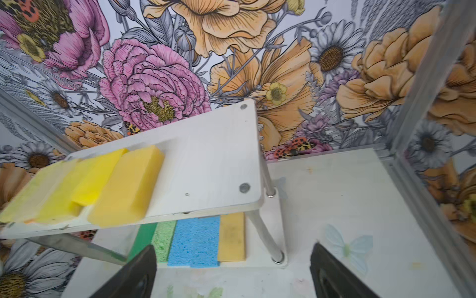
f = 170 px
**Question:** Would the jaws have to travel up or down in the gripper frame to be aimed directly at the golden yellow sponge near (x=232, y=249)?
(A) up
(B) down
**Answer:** (B) down

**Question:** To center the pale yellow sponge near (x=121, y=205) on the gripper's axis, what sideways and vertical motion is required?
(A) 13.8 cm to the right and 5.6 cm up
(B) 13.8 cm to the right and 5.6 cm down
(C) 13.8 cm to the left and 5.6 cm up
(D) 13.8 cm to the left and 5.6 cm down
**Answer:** (D) 13.8 cm to the left and 5.6 cm down

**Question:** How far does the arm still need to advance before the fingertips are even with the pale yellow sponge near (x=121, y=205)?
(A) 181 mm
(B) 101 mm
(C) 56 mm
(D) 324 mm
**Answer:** (B) 101 mm

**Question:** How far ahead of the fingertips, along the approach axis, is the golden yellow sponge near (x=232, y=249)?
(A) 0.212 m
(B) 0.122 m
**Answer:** (A) 0.212 m

